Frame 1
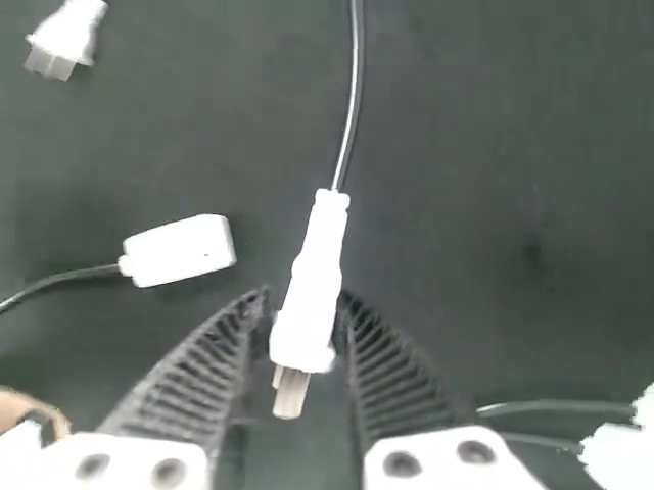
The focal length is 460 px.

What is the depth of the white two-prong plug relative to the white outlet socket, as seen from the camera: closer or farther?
closer
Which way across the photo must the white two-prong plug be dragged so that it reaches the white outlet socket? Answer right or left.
left
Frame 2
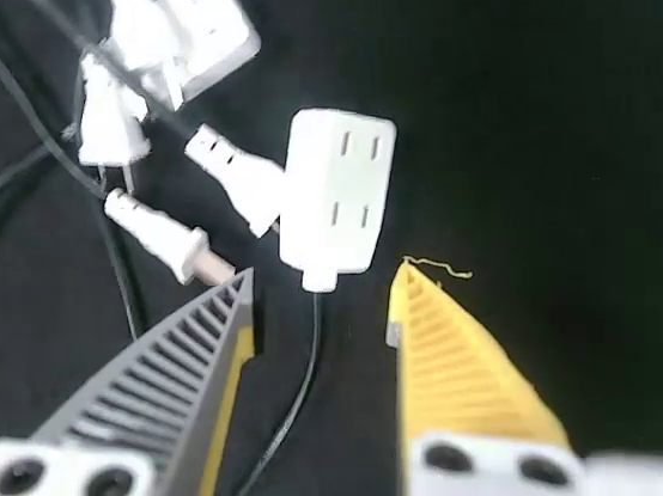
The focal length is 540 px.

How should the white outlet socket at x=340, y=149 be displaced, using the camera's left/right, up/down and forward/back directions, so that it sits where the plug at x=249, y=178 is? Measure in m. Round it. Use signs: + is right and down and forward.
[-0.03, 0.01, 0.01]
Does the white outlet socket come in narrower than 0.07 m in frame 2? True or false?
true
